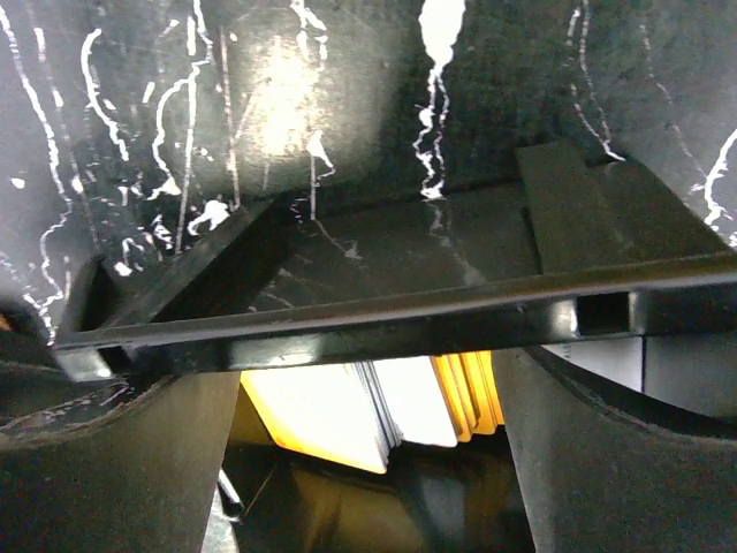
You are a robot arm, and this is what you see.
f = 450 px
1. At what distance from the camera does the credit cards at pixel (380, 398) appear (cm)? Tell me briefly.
Measured from the camera, the credit cards at pixel (380, 398) is 16.3 centimetres away.
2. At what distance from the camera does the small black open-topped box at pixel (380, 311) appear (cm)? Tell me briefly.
Measured from the camera, the small black open-topped box at pixel (380, 311) is 7.9 centimetres away.
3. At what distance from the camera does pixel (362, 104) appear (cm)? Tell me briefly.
Measured from the camera, pixel (362, 104) is 13.2 centimetres away.
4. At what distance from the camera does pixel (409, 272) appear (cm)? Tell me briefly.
Measured from the camera, pixel (409, 272) is 10.4 centimetres away.
